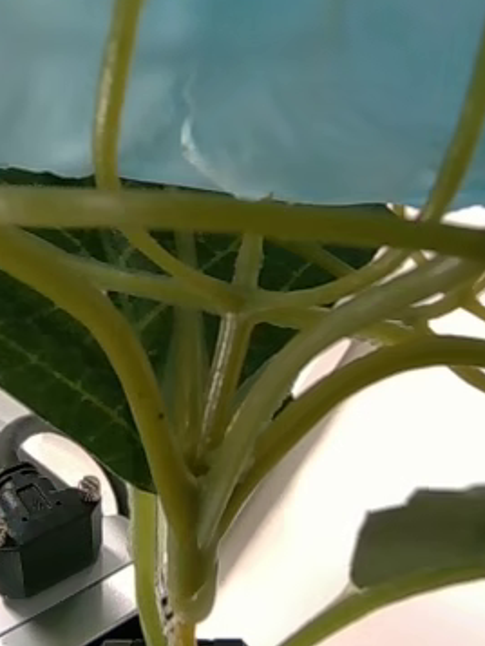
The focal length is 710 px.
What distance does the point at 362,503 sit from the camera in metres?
0.554

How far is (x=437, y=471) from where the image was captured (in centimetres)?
52.0

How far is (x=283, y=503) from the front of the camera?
616 millimetres

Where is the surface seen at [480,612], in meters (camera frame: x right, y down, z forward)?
(0.141, 0.173, 0.444)

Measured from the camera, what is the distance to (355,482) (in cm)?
57.0

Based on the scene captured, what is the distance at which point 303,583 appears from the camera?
55.7cm

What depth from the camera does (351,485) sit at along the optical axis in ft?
1.871

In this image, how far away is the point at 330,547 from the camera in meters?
0.555

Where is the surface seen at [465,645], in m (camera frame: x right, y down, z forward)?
(0.131, 0.191, 0.440)

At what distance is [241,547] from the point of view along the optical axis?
0.627m

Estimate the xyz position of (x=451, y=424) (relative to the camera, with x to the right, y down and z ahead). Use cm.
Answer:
(14.8, 7.2, 53.1)

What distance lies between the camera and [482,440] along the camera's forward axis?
505mm

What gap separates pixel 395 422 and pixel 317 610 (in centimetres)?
15.3
